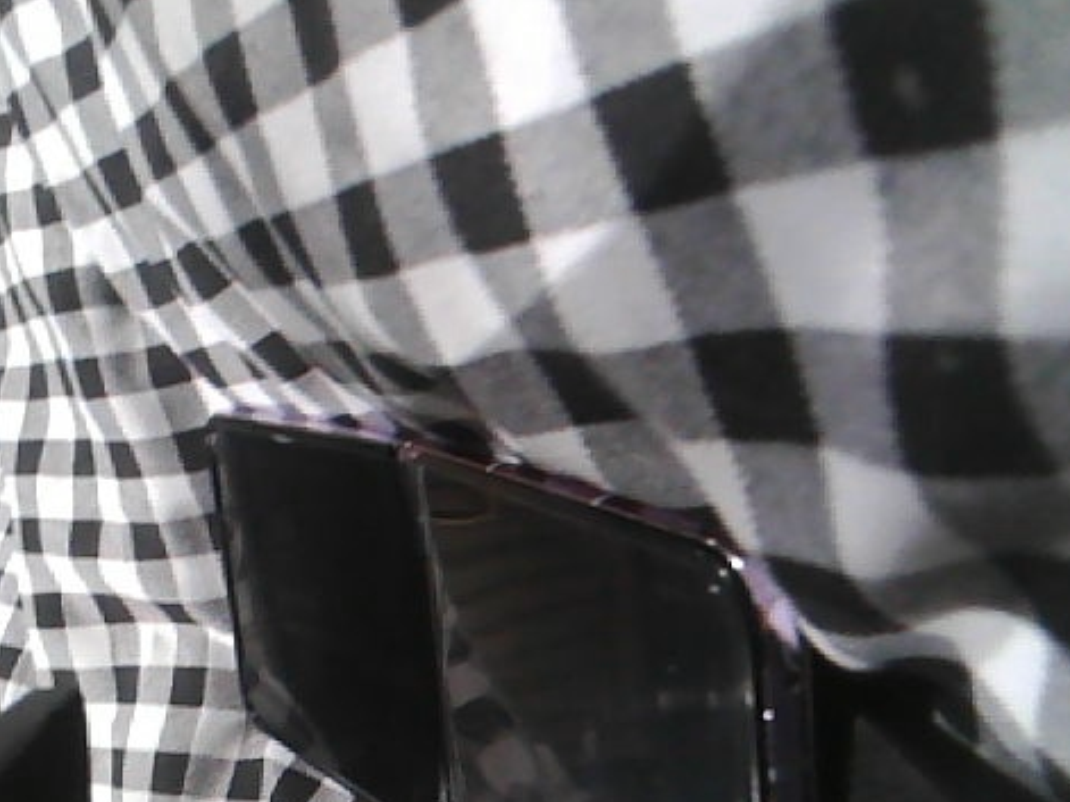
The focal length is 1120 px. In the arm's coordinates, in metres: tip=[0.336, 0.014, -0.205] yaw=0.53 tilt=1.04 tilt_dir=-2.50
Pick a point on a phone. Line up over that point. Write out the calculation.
Phone: pixel (609, 773)
Spot straight below the gripper: (623, 704)
Offset right in the image: about 0.001 m
Offset up in the image: about -0.010 m
Image right, in the arm's axes = (cos(yaw), sin(yaw)) = (cos(0.53), sin(0.53)) = (0.863, 0.506)
Image up, in the arm's axes = (-sin(yaw), cos(yaw)) = (-0.506, 0.863)
Move = offset right * image right + offset up * image up = 0.001 * (0.863, 0.506) + (-0.010) * (-0.506, 0.863) = (0.006, -0.008) m
Target = tip + move = (0.336, 0.014) + (0.006, -0.008) = (0.342, 0.006) m
Length of the move = sqrt(0.006^2 + (-0.008)^2) = 0.010 m
Already lined up (within 0.02 m)? 0.010 < 0.02, so yes
